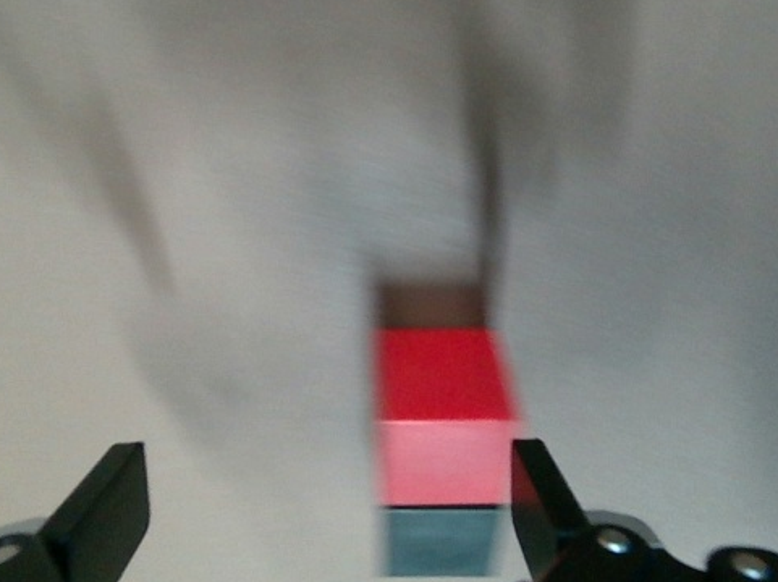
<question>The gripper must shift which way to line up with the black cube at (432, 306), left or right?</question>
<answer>right</answer>
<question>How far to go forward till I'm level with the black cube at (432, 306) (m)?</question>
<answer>0.026 m</answer>
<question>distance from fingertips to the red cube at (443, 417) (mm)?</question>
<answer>33 mm</answer>
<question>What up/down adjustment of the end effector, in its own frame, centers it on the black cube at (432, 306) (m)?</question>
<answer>up: 0.033 m</answer>
